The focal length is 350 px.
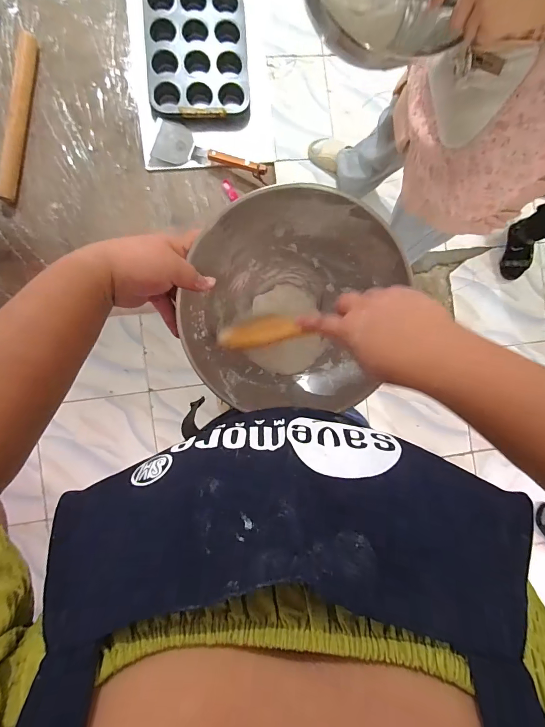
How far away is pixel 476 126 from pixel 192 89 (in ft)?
1.672

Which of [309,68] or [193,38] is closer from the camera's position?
[193,38]

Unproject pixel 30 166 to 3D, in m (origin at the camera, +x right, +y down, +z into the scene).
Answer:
(-0.439, -0.358, 0.636)

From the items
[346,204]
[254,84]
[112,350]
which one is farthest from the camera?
[254,84]

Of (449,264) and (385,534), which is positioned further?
(449,264)

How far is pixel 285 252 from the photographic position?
1.396 feet

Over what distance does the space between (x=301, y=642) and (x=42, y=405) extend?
0.270 meters

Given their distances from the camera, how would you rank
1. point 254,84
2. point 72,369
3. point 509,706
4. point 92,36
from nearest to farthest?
1. point 509,706
2. point 72,369
3. point 92,36
4. point 254,84

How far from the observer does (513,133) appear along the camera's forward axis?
51.9 centimetres

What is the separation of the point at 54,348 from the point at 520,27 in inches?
22.13

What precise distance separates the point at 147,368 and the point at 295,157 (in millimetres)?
946

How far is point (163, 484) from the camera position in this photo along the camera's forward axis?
197 mm

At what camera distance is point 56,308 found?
0.271 metres

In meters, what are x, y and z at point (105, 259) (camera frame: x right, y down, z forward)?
(-0.135, -0.084, 0.283)

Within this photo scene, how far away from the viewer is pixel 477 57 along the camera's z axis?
484mm

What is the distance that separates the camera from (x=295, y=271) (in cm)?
44.2

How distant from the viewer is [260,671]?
139mm

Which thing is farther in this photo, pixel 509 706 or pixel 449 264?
pixel 449 264

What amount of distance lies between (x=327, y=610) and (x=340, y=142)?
4.871 feet

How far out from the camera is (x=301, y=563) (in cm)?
14.0

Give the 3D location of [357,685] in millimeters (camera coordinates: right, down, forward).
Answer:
(34, 128, 138)

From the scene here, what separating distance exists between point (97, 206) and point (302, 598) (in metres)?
0.711

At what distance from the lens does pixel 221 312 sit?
42.9cm
